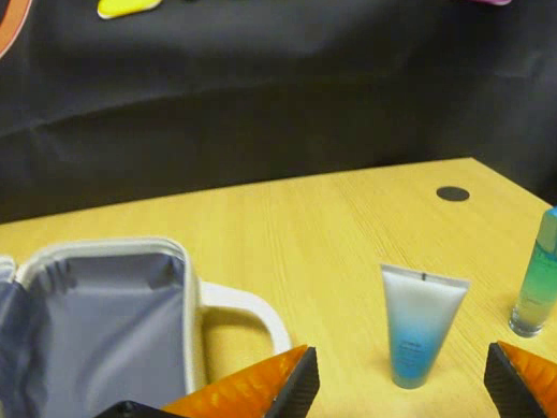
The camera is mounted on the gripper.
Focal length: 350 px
**Question:** Is the black cloth wall at (x=364, y=85) in front of the bench at (x=364, y=248), as seen from the camera? Yes or no?
**Answer:** No.

**Question:** Is the spot at (x=540, y=299) in front of the spot at (x=281, y=218), as seen from the camera? Yes or no?
**Answer:** Yes.

**Question:** Is the spot at (x=555, y=296) in front of the spot at (x=440, y=141), as seen from the camera? Yes or no?
**Answer:** Yes.

**Question:** Is the spot at (x=480, y=107) in front of the spot at (x=253, y=1), as seen from the camera? Yes or no?
**Answer:** No.

**Question:** How much distance separates the camera from the spot at (x=133, y=91)?
**Answer:** 18.6 inches.

**Question:** how far away is the bench at (x=364, y=248) from the black cloth wall at (x=364, y=85)
**Answer:** 11.9 inches.

**Question:** How much is the distance from the spot at (x=281, y=218) to the spot at (x=480, y=107)?
**Answer:** 17.0 inches.

